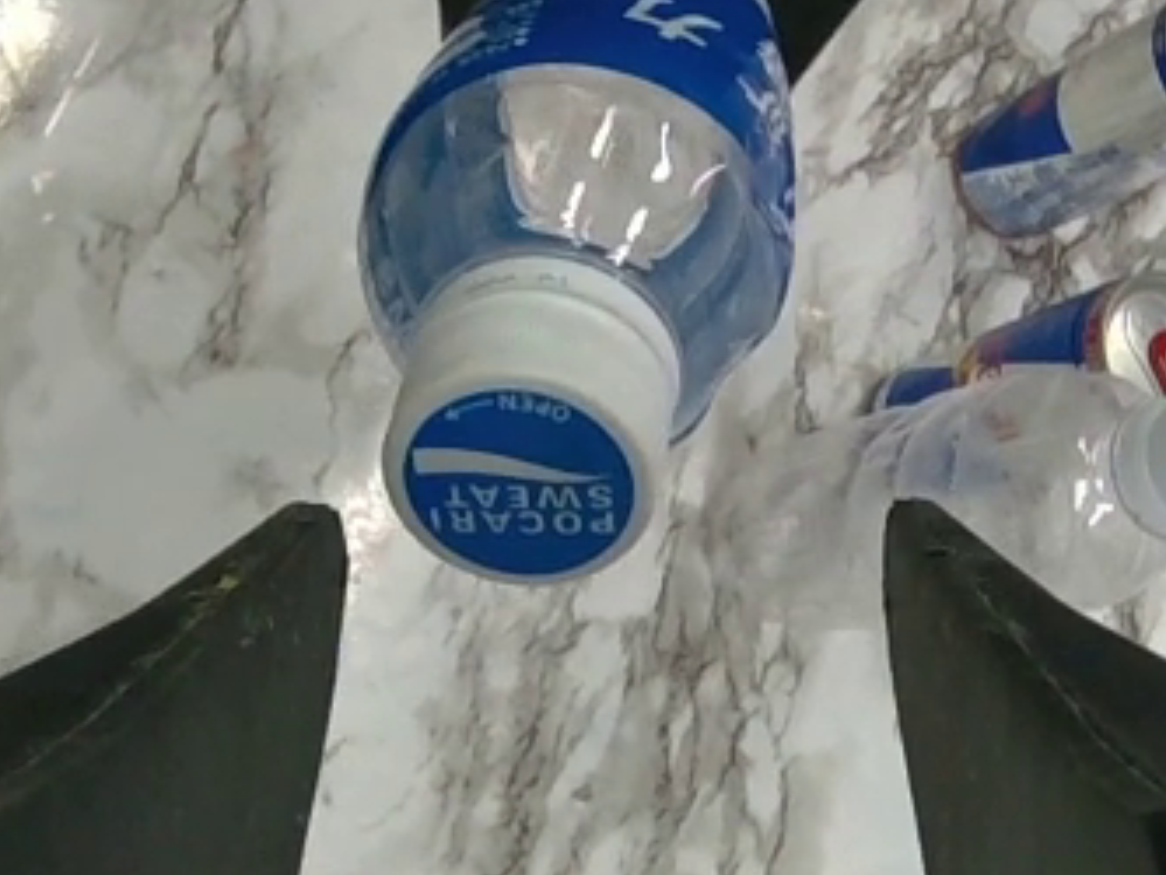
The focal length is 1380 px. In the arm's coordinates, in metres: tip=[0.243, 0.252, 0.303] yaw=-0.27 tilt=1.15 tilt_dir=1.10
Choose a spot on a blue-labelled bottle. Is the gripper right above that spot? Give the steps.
Blue-labelled bottle: at (579, 190)
Spot straight below the gripper: (607, 538)
Offset right in the picture: about -0.003 m
Offset up in the picture: about 0.040 m
Picture right, in the arm's axes = (cos(yaw), sin(yaw)) = (cos(-0.27), sin(-0.27)) = (0.964, -0.267)
Picture up, in the arm's axes = (-sin(yaw), cos(yaw)) = (0.267, 0.964)
Move = offset right * picture right + offset up * picture up = -0.003 * (0.964, -0.267) + 0.040 * (0.267, 0.964) = (0.008, 0.039) m
Goal = tip + move = (0.243, 0.252) + (0.008, 0.039) = (0.251, 0.291) m
Distance to move = sqrt(0.008^2 + 0.039^2) = 0.040 m
Lined up (within 0.02 m)? 0.040 >= 0.02, so no
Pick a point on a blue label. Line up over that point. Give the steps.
Blue label: at (519, 481)
Spot straight below the gripper: (607, 538)
Offset right in the picture: about -0.012 m
Offset up in the picture: about 0.005 m
Picture right, in the arm's axes = (cos(yaw), sin(yaw)) = (cos(-0.27), sin(-0.27)) = (0.964, -0.267)
Picture up, in the arm's axes = (-sin(yaw), cos(yaw)) = (0.267, 0.964)
Move = offset right * picture right + offset up * picture up = -0.012 * (0.964, -0.267) + 0.005 * (0.267, 0.964) = (-0.010, 0.008) m
Goal = tip + move = (0.243, 0.252) + (-0.010, 0.008) = (0.233, 0.260) m
Distance to move = sqrt((-0.010)^2 + 0.008^2) = 0.013 m
Lined up before the move (within 0.02 m)? 0.013 < 0.02, so yes
